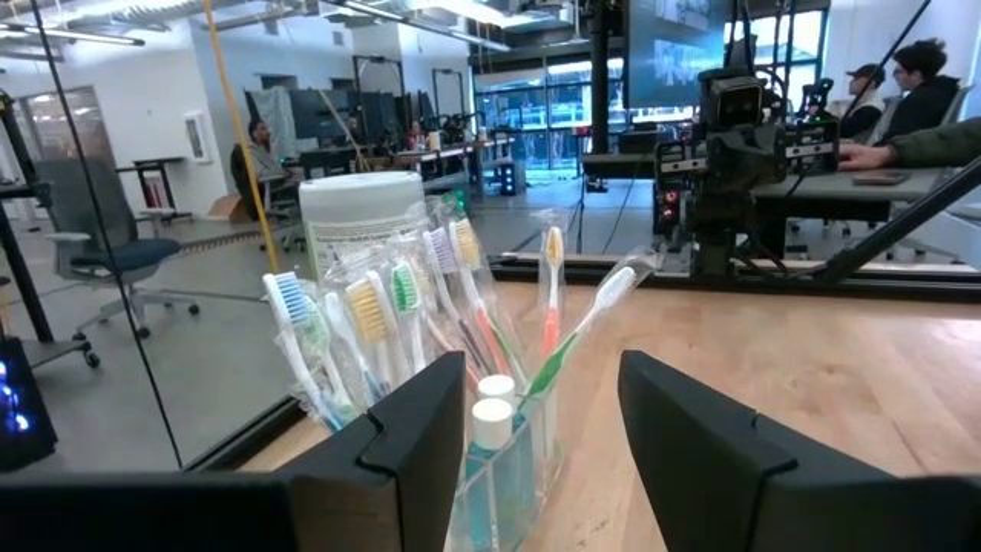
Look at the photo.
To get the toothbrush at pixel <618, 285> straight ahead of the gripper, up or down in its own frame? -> down
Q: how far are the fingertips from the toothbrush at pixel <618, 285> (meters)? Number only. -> 0.212
